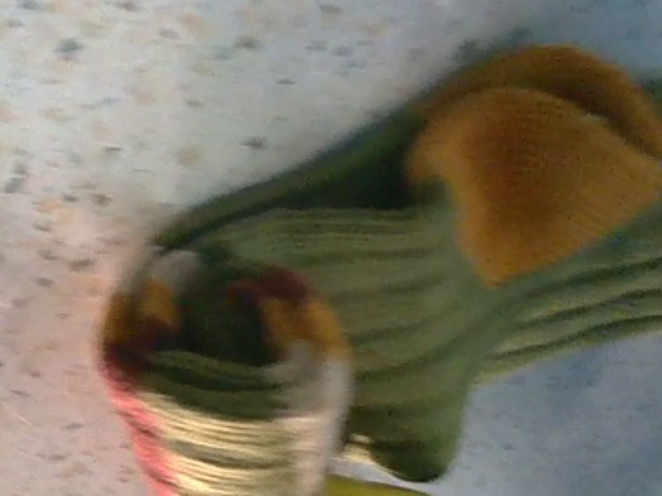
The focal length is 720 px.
As far as I can tell, the surface at (172, 146) is 0.110m from the camera.
The z-distance from the camera to the surface at (94, 402) is 0.140m.
From the viewpoint of this photo, the surface at (430, 227) is 0.134m away.
The distance from the camera to the surface at (465, 137) comes out to 0.131m.
The 3D distance between the surface at (390, 117) and the surface at (94, 402) comes to 0.080m.
